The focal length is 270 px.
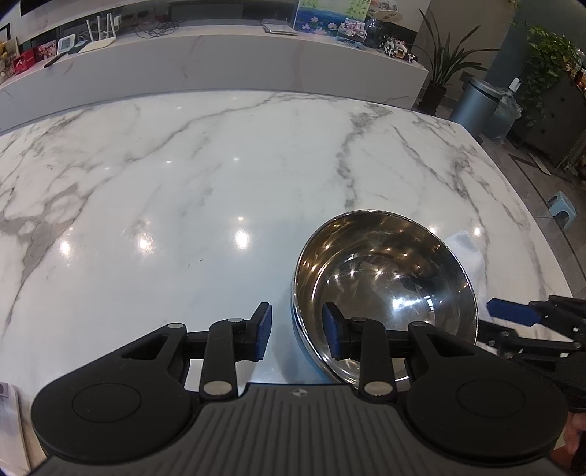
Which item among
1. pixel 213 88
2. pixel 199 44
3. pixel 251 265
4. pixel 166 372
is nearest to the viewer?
pixel 166 372

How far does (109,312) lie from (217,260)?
10.5cm

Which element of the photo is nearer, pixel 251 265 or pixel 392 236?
pixel 392 236

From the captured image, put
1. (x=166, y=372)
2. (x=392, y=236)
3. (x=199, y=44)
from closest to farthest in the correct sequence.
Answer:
(x=166, y=372), (x=392, y=236), (x=199, y=44)

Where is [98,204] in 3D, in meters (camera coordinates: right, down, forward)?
(-0.212, -0.042, 0.231)

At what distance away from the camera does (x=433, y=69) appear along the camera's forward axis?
1.343 meters

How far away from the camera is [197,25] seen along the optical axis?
41.16 inches

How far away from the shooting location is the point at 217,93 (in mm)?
389

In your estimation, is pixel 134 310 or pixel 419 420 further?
pixel 134 310

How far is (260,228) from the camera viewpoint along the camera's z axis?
0.254 m

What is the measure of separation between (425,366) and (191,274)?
7.60 inches

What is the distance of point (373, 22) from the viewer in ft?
3.666

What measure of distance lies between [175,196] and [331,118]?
0.903 feet

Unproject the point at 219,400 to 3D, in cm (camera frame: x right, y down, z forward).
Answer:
(-1.9, 3.8, 5.7)

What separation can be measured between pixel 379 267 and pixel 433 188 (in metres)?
0.235

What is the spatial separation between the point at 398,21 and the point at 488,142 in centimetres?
112.5

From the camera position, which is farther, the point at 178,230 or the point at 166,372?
the point at 178,230

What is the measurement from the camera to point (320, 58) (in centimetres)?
115.0

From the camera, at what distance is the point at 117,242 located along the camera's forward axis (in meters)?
0.214

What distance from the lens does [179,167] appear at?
27.9 centimetres

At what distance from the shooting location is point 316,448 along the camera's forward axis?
0.043 m

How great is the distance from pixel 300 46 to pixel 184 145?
115.7 cm

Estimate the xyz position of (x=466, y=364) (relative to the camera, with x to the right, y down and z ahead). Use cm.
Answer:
(4.8, 3.4, 6.1)
